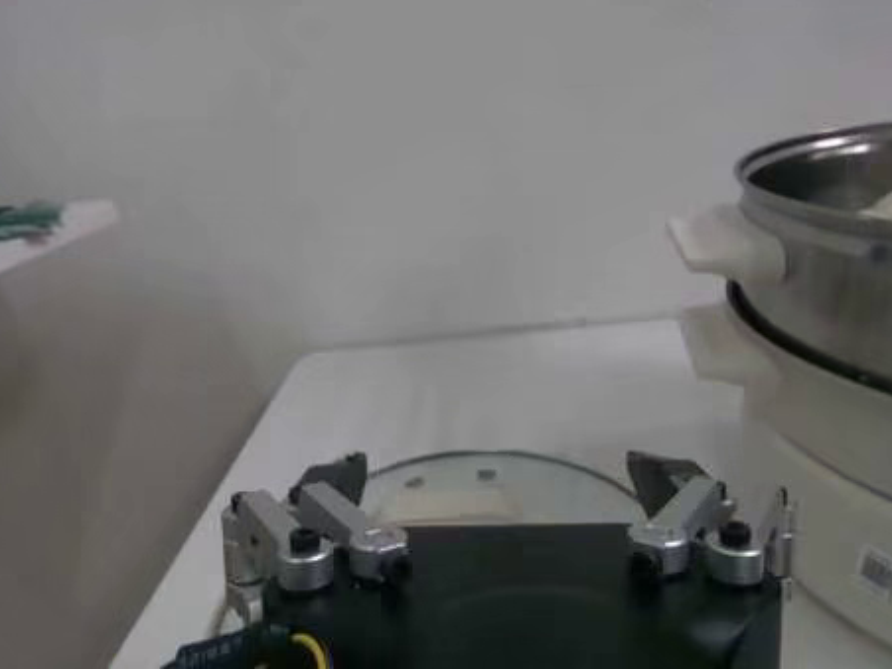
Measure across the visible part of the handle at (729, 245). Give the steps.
True size ≈ 5.1 cm
Edges: (675, 245), (782, 245)
Apparent size = 782 - 675 = 107 px
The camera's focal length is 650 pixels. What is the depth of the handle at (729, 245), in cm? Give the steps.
Depth = focal length · true size / apparent size = 650 · 5.1 / 107 = 31.0 cm
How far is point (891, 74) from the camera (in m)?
0.617
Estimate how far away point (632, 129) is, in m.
0.643
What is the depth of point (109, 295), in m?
0.722
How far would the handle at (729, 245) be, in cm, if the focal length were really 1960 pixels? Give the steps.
Depth = focal length · true size / apparent size = 1960 · 5.1 / 107 = 93.4 cm
